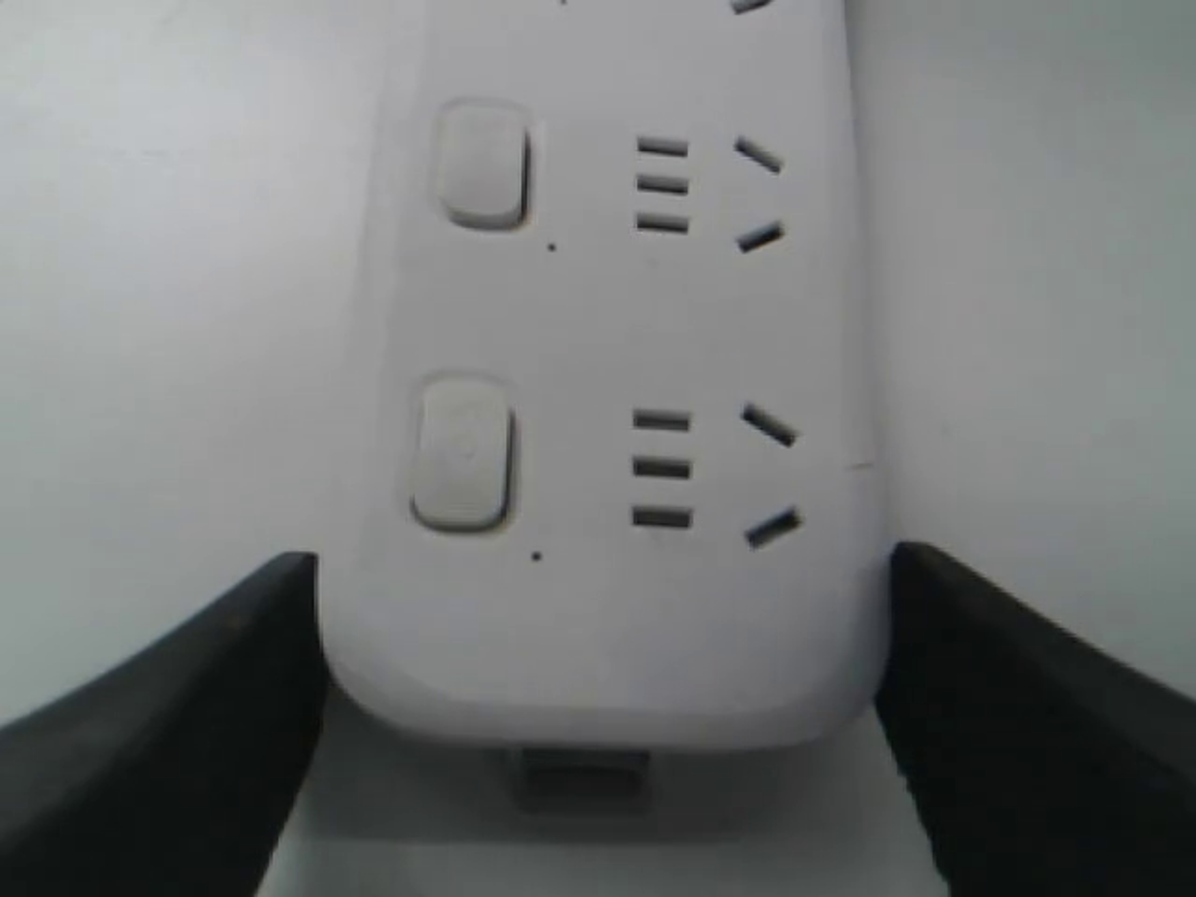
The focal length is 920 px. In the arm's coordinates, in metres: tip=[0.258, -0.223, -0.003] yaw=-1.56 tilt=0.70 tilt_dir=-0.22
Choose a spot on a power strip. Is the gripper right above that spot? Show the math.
Power strip: pixel (625, 331)
Where the gripper would land: (607, 651)
Offset right in the image ~ 0.000 m
Offset up in the image ~ 0.040 m
Image right, in the arm's axes = (cos(yaw), sin(yaw)) = (cos(-1.56), sin(-1.56)) = (0.011, -1.000)
Image up, in the arm's axes = (-sin(yaw), cos(yaw)) = (1.000, 0.011)
Move = offset right * image right + offset up * image up = 0.000 * (0.011, -1.000) + 0.040 * (1.000, 0.011) = (0.040, 0.000) m
Goal = tip + move = (0.258, -0.223) + (0.040, 0.000) = (0.298, -0.223) m
Length of the move = sqrt(0.040**2 + 0.000**2) = 0.040 m
Lined up (within 0.02 m)? 0.040 >= 0.02, so no
